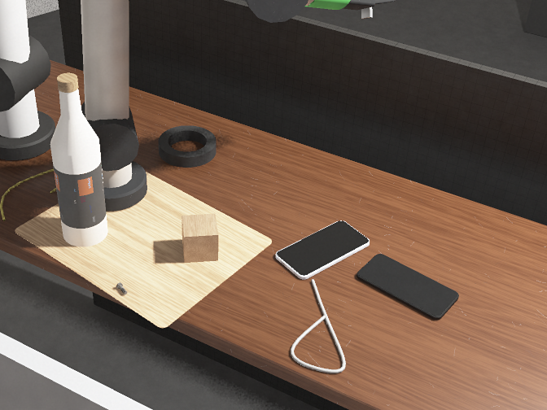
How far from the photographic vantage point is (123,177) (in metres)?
1.438

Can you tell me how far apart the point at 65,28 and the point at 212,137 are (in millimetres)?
616

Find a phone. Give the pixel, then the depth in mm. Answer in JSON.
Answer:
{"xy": [321, 250], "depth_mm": 1376}

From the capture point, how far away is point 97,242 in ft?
4.490

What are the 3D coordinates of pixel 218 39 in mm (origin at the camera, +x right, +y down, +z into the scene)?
(-120, -361, 1768)

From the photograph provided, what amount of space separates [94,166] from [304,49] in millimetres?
585

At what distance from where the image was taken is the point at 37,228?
1.394 metres

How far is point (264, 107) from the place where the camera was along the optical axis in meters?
1.807

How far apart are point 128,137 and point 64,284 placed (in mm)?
1385

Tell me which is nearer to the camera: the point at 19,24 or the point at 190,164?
the point at 19,24

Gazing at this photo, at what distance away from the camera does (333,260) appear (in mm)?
1356

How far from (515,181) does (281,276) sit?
56.0 cm

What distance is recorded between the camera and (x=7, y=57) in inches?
56.93

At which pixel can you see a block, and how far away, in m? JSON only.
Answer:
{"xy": [199, 237], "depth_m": 1.315}

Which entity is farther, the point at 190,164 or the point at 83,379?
the point at 190,164

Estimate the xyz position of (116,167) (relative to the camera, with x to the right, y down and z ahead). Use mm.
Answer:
(-271, -64, 1397)

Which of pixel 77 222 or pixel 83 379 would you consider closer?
pixel 83 379

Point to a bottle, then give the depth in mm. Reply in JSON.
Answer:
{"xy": [77, 170], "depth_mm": 1266}

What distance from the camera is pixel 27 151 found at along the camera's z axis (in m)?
1.542

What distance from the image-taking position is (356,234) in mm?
1413
